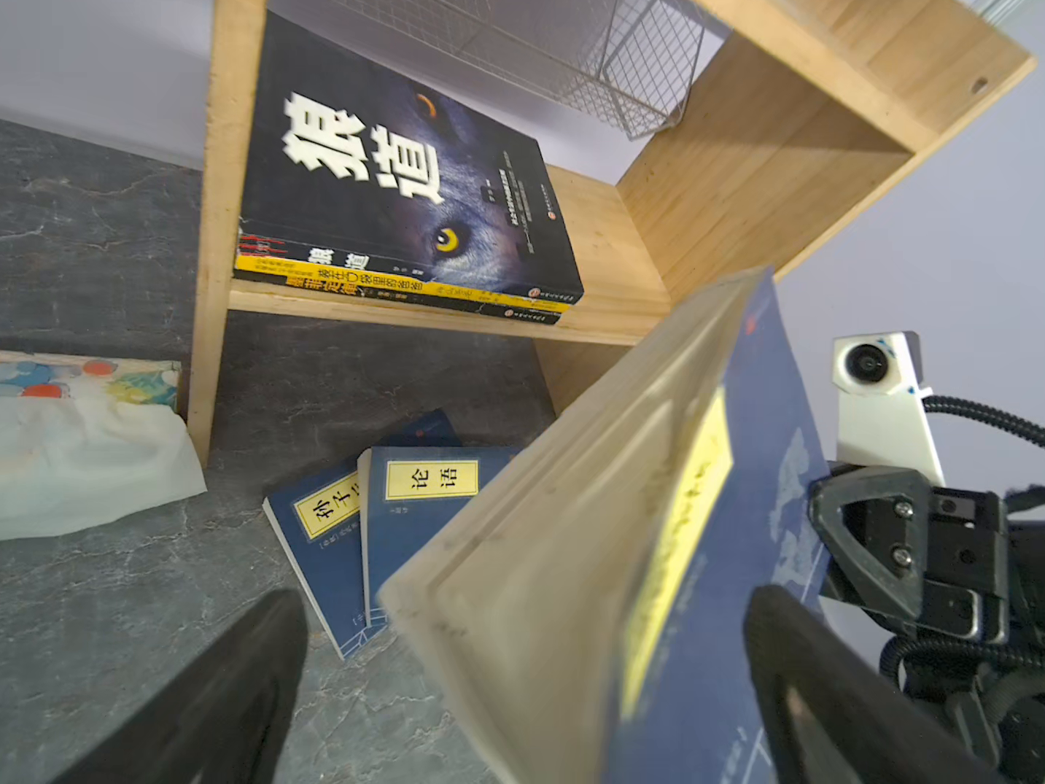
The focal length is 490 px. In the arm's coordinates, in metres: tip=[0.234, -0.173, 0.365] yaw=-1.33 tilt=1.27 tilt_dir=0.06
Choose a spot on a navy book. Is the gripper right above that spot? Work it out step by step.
Navy book: at (314, 508)
Spot straight below the gripper: (240, 774)
Error right in the image ~ -0.002 m
Error up in the image ~ 0.157 m
Image right, in the arm's axes = (cos(yaw), sin(yaw)) = (cos(-1.33), sin(-1.33)) = (0.238, -0.971)
Image up, in the arm's axes = (-sin(yaw), cos(yaw)) = (0.971, 0.238)
Move = error right * image right + error up * image up = -0.002 * (0.238, -0.971) + 0.157 * (0.971, 0.238) = (0.152, 0.039) m
Goal = tip + move = (0.234, -0.173) + (0.152, 0.039) = (0.386, -0.134) m
Length of the move = sqrt(0.152**2 + 0.039**2) = 0.157 m
Lined up (within 0.02 m)? 0.157 >= 0.02, so no
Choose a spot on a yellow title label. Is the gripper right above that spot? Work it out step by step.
Yellow title label: at (412, 478)
Spot straight below the gripper: (240, 774)
Error right in the image ~ 0.069 m
Error up in the image ~ 0.188 m
Image right, in the arm's axes = (cos(yaw), sin(yaw)) = (cos(-1.33), sin(-1.33)) = (0.238, -0.971)
Image up, in the arm's axes = (-sin(yaw), cos(yaw)) = (0.971, 0.238)
Move = error right * image right + error up * image up = 0.069 * (0.238, -0.971) + 0.188 * (0.971, 0.238) = (0.199, -0.022) m
Goal = tip + move = (0.234, -0.173) + (0.199, -0.022) = (0.433, -0.195) m
Length of the move = sqrt(0.199**2 + (-0.022)**2) = 0.200 m
Lined up (within 0.02 m)? 0.200 >= 0.02, so no
